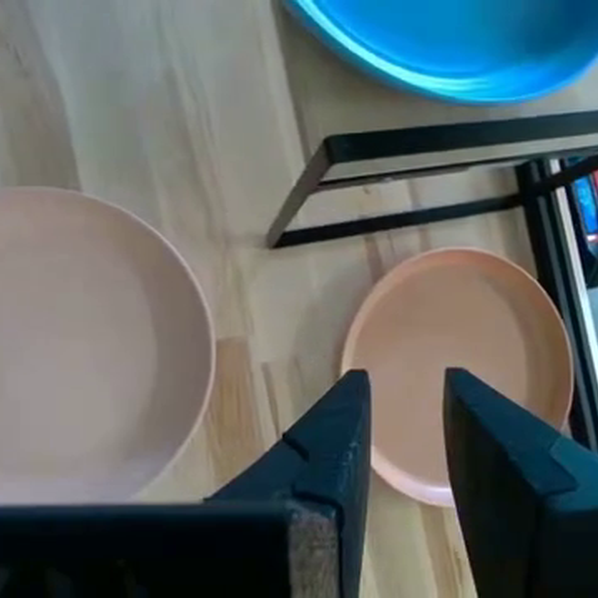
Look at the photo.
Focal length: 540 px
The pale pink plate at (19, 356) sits 0.302 m from the gripper's fingertips.
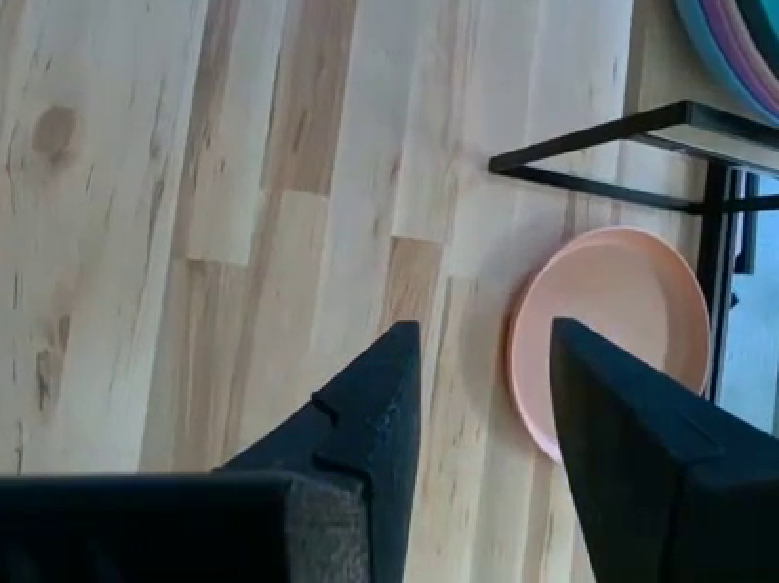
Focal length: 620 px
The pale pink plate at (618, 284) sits 0.400 m from the gripper's fingertips.
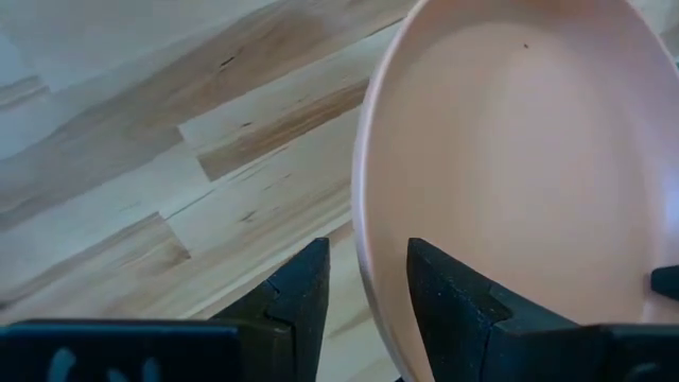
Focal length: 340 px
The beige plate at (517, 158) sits 0.091 m from the gripper's fingertips.
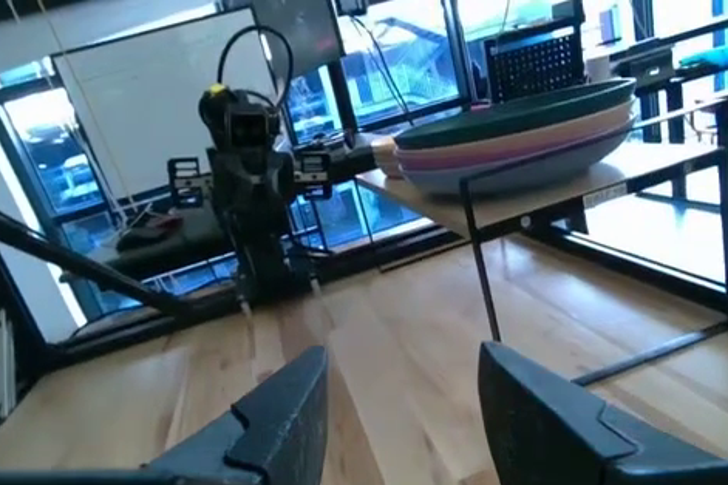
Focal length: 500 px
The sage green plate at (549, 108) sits 0.282 m from the gripper's fingertips.
